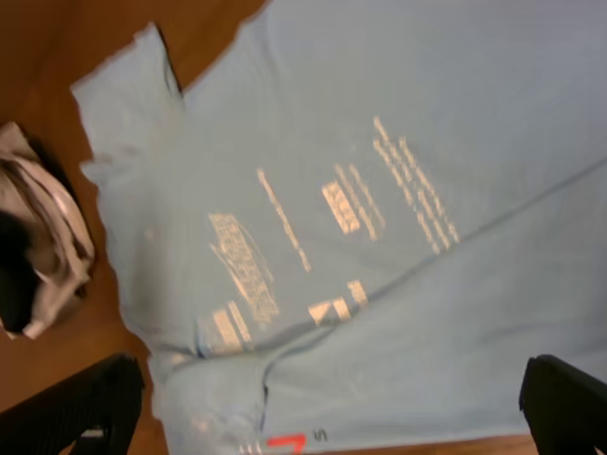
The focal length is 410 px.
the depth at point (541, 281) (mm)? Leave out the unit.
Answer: 243
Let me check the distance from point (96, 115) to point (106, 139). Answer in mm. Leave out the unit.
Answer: 36
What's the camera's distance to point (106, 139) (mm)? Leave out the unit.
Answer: 527
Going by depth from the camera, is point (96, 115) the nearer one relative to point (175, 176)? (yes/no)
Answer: no
